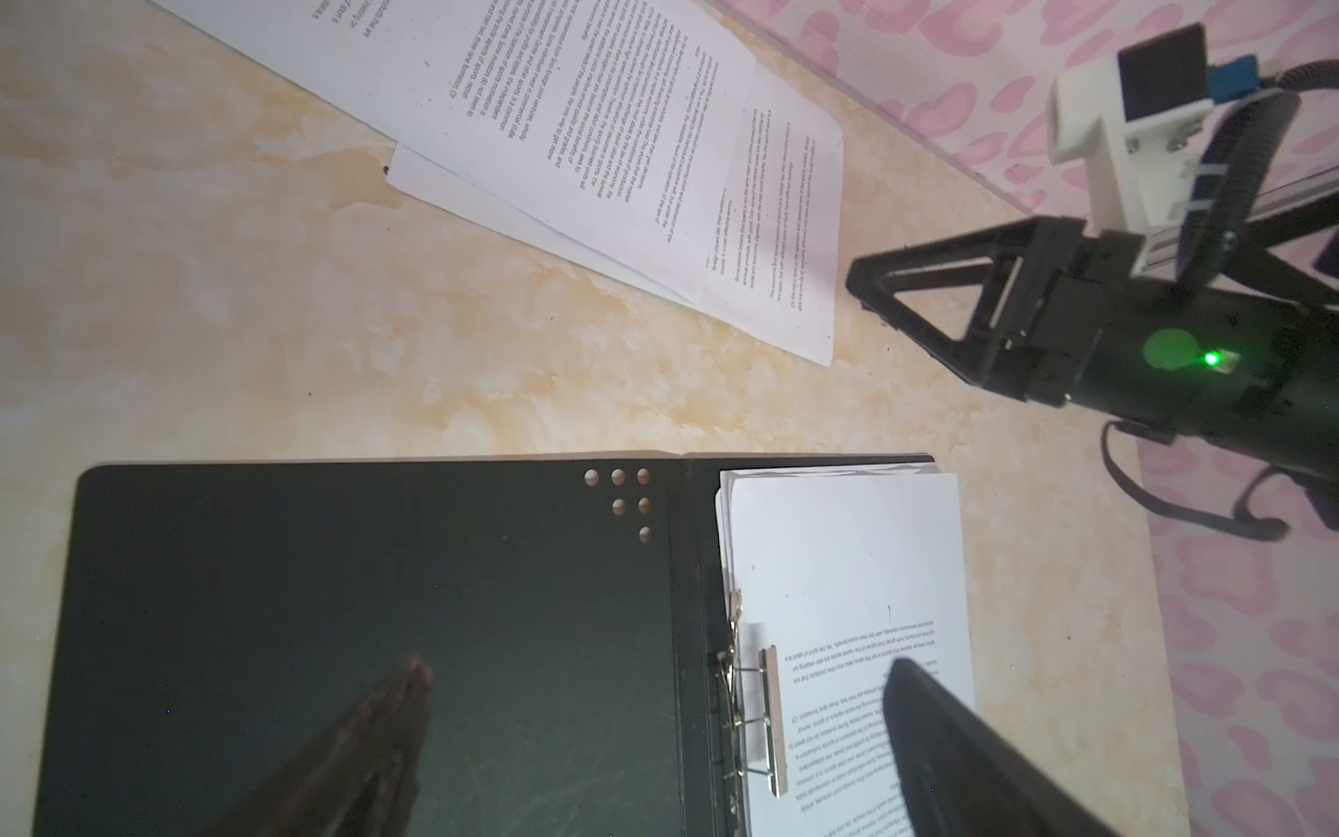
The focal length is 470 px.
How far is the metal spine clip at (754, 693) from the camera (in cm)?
25.2
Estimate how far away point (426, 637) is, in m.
0.202
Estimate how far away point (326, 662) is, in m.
0.185
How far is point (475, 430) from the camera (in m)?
0.228
